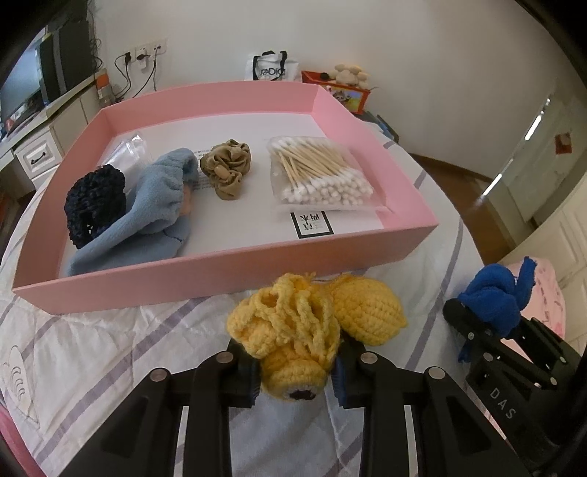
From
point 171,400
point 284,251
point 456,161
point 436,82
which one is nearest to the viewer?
point 171,400

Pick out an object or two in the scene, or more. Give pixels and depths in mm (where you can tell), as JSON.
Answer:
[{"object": "pink tray", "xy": [228, 268], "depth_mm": 127}, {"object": "dark knit ball", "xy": [94, 204]}, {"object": "tan scrunchie", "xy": [226, 171], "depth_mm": 183}, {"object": "yellow crocheted toy", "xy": [312, 327], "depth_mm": 85}, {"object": "light blue fleece cloth", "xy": [147, 217], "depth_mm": 127}]

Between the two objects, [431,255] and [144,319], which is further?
[431,255]

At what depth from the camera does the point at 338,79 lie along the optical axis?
0.946 m

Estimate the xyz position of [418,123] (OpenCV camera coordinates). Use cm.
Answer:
(95.9, -102.5, 138.7)

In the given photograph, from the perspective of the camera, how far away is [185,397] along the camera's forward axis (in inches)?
2.51

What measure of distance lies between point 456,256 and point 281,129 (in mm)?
267

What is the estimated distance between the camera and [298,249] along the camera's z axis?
12.8cm

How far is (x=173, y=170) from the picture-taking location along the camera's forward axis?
151mm

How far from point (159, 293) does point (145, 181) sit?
80 mm

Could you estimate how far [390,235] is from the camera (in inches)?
5.63

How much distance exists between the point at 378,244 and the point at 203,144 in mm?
225

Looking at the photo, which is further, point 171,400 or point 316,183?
point 316,183

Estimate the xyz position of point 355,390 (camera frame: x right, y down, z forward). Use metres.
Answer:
(0.021, 0.045, 0.066)

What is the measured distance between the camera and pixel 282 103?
283 mm

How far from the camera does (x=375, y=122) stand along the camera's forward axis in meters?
1.103

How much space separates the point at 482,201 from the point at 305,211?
256.9 centimetres

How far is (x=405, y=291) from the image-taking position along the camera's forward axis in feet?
0.591
